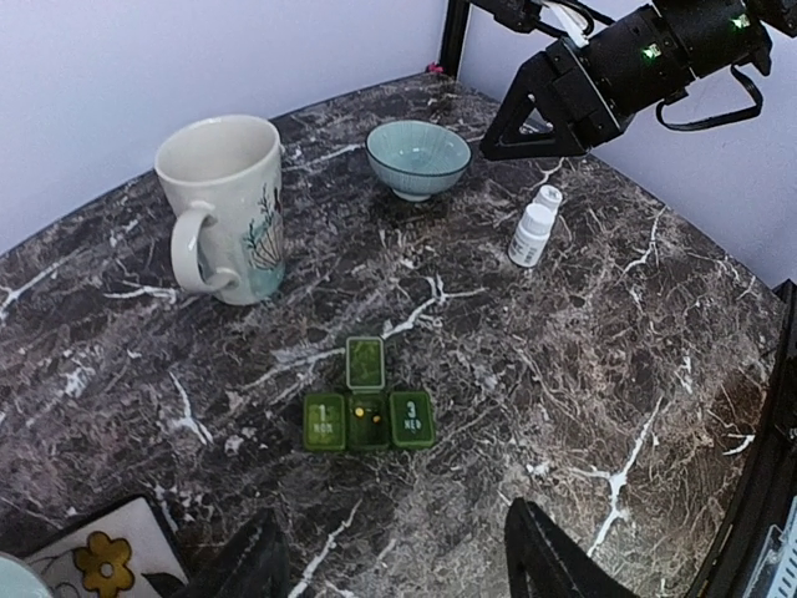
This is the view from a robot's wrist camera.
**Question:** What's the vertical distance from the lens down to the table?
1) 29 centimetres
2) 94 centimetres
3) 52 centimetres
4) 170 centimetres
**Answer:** 1) 29 centimetres

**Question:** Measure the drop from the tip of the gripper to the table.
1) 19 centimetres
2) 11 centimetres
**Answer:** 1) 19 centimetres

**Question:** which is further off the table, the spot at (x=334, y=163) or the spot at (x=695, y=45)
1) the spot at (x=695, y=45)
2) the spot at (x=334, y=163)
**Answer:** 1) the spot at (x=695, y=45)

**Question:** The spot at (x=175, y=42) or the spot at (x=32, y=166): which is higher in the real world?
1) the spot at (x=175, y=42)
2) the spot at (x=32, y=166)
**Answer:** 1) the spot at (x=175, y=42)

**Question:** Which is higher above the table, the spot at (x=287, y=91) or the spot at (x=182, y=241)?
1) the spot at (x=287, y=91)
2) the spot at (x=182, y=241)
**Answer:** 2) the spot at (x=182, y=241)

